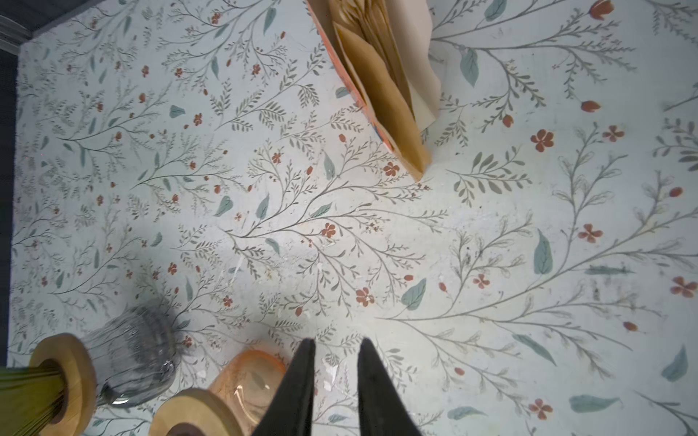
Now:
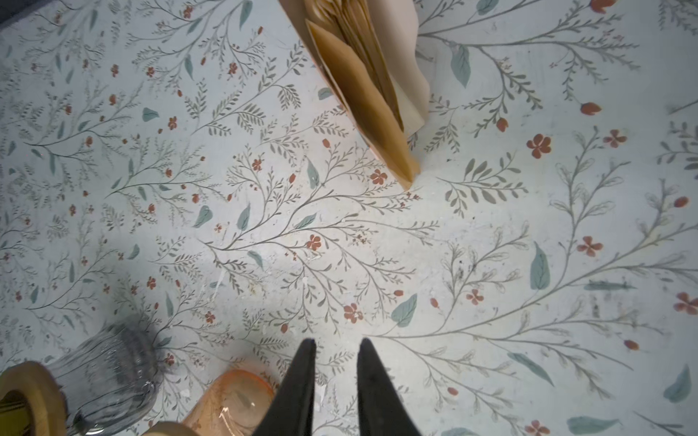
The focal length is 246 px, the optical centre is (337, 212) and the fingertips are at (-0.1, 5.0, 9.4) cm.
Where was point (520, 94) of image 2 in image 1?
[524, 93]
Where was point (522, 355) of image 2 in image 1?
[526, 336]
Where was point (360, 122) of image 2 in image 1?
[377, 115]
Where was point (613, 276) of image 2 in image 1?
[612, 261]
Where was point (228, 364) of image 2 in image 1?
[243, 346]
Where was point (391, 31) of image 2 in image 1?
[407, 34]
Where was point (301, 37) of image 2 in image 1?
[326, 36]
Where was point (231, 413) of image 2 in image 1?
[245, 393]
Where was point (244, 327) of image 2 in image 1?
[260, 310]
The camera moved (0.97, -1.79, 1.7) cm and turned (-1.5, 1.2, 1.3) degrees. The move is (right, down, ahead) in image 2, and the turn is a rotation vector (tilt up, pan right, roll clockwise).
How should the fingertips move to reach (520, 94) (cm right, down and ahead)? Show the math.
Match in image 1: (524, 93)
Lens distortion: small
Without the rotation = (524, 93) rotated by (1.5, -1.2, -1.3) degrees = (516, 83)
Shift in y = 83 − 94 = -11 px
Pixels from centre = 83 − 212 = -129 px
Depth = (focal length × move down − pixels from centre × move ahead) ÷ shift = (246 × (-1.79) − (-129) × 1.7) ÷ (-11) = (-440.34 − (-219.3)) ÷ (-11) = -221.04 ÷ (-11) = 20.1 cm
Right of the camera ≈ 15.1 cm
Down from the camera ≈ -9.1 cm
Offset = (right, down, depth) − fingertips = (15.1, -9.1, 20.1) − (-0.1, 5.0, 9.4) = (15.2, -14.1, 10.7) cm
Between the fingers? no
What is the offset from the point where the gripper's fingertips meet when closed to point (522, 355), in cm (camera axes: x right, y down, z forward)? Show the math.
Match in image 1: (526, 336)
Lens distortion: small
Without the rotation = (526, 336) rotated by (1.5, -1.2, -1.3) degrees = (518, 322)
Shift in y = 322 − 355 = -33 px
Pixels from centre = 322 − 212 = 110 px
Depth = (focal length × move down − pixels from centre × move ahead) ÷ shift = (246 × (-1.79) − 110 × 1.7) ÷ (-33) = (-440.34 − 187) ÷ (-33) = -627.34 ÷ (-33) = 19.0 cm
Right of the camera ≈ 14.4 cm
Down from the camera ≈ 10.4 cm
Offset = (right, down, depth) − fingertips = (14.4, 10.4, 19.0) − (-0.1, 5.0, 9.4) = (14.5, 5.4, 9.6) cm
Between the fingers? no
